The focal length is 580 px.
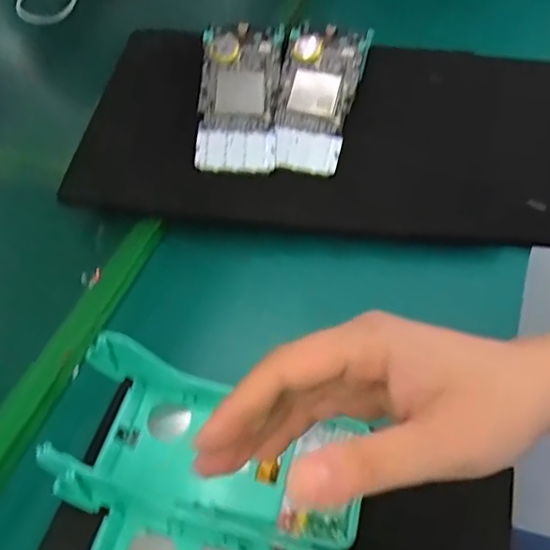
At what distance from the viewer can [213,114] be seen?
1.603 feet

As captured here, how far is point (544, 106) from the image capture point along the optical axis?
582mm

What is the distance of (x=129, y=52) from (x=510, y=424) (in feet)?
1.620

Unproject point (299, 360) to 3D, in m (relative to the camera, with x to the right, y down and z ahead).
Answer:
(0.010, 0.035, 0.238)

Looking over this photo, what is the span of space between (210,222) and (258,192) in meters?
0.046

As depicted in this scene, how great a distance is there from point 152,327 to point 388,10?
0.740 meters

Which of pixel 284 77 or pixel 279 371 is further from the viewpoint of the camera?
pixel 284 77

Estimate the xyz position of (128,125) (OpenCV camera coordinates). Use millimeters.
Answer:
(-126, -128, 501)

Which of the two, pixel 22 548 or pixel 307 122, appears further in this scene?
pixel 307 122

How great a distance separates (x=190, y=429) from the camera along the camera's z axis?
360mm

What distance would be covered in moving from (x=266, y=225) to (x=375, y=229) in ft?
0.279

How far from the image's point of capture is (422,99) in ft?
1.962

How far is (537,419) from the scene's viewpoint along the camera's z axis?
0.784 ft

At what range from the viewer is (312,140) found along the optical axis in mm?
486

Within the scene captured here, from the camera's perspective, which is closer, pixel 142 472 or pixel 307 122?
pixel 142 472

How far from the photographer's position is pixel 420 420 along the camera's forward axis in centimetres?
22.8

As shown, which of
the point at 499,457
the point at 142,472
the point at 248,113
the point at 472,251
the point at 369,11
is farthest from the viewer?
the point at 369,11

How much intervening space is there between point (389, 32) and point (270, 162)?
676 millimetres

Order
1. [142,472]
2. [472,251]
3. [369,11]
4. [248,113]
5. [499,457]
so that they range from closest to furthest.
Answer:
1. [499,457]
2. [142,472]
3. [472,251]
4. [248,113]
5. [369,11]

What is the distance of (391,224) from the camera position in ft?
1.479

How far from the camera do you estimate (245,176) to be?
0.477 metres

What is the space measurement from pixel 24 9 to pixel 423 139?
0.501 metres

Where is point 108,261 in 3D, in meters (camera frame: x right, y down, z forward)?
(-0.124, -0.010, 0.434)
